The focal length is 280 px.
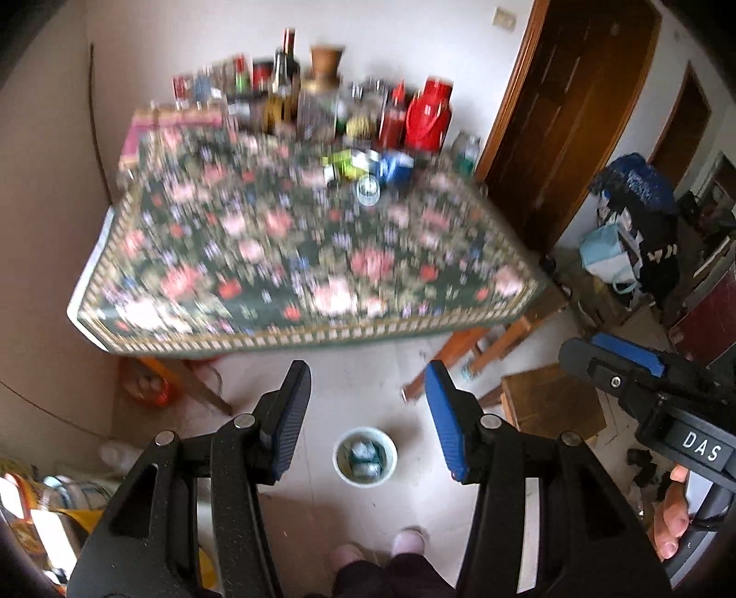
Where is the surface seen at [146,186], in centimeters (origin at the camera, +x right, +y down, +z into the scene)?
(-42.8, -21.3, 38.8)

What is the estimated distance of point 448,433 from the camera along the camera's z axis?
8.3 cm

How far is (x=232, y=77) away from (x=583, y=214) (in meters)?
1.899

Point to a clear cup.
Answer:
[368, 190]

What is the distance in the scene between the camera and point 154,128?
1.383ft

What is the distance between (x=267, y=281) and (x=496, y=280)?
1.043 feet

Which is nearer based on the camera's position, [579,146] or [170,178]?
[170,178]

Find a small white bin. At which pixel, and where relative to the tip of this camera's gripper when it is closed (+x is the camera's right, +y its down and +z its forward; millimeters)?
(365,457), offset (-11, 452, 630)

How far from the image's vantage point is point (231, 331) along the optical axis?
336 mm

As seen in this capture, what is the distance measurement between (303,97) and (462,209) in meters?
0.423

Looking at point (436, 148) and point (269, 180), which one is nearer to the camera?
point (269, 180)

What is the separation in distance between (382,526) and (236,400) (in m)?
0.671

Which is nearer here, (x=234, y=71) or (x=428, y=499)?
(x=234, y=71)

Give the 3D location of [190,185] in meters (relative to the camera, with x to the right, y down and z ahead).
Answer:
(-0.341, -0.212, 0.431)

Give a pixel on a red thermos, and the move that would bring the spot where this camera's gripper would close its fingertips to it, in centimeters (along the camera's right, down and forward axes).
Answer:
(428, 115), offset (13.8, -45.0, 41.1)

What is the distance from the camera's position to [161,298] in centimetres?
29.2

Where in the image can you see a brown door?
(575, 101)

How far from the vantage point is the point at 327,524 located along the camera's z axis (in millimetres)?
685

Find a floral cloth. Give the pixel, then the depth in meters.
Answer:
[299,258], 0.361 meters

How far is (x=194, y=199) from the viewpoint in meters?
0.410

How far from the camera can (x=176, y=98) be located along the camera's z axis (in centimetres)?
55.9

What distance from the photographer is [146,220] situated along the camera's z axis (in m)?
0.365
